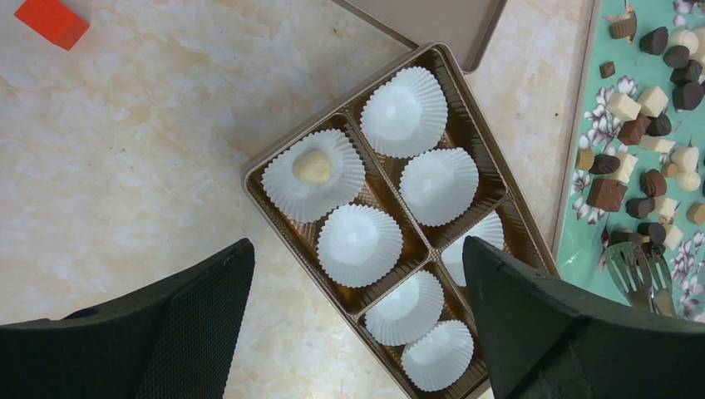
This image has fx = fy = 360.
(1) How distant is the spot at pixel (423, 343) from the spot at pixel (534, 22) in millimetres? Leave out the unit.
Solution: 357
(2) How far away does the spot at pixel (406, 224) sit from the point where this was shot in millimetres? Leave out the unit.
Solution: 330
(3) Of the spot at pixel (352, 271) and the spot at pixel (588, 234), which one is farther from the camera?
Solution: spot at pixel (588, 234)
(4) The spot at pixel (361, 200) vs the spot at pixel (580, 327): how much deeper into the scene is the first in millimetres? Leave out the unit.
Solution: 256
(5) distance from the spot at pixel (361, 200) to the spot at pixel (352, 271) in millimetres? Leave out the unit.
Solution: 66
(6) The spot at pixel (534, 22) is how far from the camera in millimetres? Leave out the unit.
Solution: 375
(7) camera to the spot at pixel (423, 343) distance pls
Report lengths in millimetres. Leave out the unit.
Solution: 371
